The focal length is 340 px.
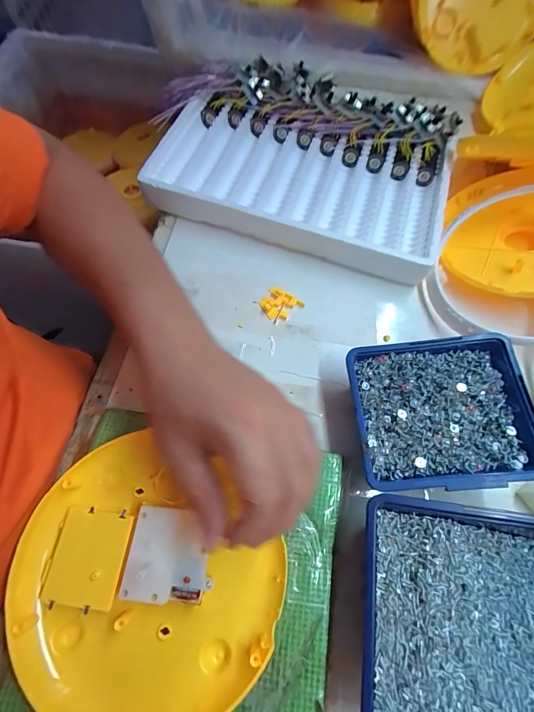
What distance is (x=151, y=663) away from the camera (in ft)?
0.732

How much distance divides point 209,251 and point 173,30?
0.364 metres

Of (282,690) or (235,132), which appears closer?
(282,690)

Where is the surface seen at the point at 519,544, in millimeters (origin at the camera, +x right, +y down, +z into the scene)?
(191, 142, 253)

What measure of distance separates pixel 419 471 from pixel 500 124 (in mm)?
506

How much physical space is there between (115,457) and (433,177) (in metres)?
0.479

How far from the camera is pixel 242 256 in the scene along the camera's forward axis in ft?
1.290

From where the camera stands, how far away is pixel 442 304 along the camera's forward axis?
0.347 m

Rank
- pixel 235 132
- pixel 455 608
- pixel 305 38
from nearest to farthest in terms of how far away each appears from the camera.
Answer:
pixel 455 608 < pixel 235 132 < pixel 305 38

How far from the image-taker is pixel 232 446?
0.177 meters

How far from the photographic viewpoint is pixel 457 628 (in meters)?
0.222

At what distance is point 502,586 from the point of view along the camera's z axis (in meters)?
0.245

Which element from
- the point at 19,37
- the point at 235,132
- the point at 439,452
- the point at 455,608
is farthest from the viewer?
the point at 19,37

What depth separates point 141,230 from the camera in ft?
0.951

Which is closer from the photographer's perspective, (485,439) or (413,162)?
(485,439)

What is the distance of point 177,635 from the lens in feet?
0.758

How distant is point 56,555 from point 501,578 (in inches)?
12.61

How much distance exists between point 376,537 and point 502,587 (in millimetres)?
101

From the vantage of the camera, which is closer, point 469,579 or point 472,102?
point 469,579

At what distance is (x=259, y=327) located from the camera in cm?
35.8

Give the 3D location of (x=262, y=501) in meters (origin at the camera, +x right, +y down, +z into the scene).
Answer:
(-0.002, 0.076, 0.174)

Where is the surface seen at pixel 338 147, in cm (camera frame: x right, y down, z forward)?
(9.3, -27.0, 43.6)

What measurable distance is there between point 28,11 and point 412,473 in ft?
7.376
